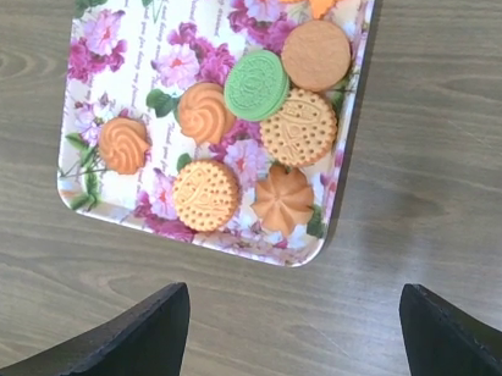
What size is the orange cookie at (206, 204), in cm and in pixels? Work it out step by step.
Real span ≈ 4.7 cm
Endpoints: (206, 160), (206, 231)
Span in the image = 231 - 160 = 71 px
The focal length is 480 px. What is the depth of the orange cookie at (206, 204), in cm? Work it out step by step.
Distance from the camera = focal length × real span / span in the image = 480 × 4.7 / 71 = 31.8 cm
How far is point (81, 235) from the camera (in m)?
0.376
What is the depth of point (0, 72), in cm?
38.7
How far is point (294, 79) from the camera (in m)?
0.285
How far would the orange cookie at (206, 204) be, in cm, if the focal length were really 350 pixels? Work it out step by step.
Distance from the camera = focal length × real span / span in the image = 350 × 4.7 / 71 = 23.2 cm
